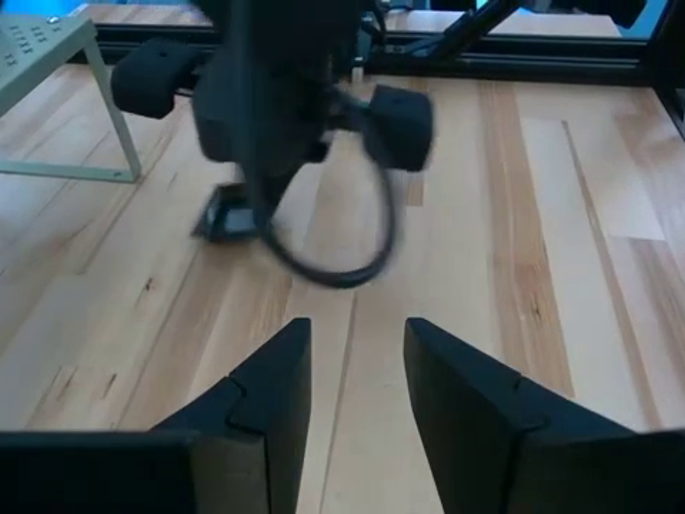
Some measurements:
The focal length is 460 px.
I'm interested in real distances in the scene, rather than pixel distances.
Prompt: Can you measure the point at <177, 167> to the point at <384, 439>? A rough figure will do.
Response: about 30cm

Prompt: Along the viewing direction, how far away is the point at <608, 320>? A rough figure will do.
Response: about 30cm

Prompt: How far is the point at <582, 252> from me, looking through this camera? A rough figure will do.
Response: about 34cm

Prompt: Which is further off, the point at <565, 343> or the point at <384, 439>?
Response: the point at <565, 343>

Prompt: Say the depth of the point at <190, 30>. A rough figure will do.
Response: about 57cm

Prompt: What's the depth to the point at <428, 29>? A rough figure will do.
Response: about 60cm

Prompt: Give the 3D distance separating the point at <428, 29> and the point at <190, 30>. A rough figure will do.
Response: about 30cm

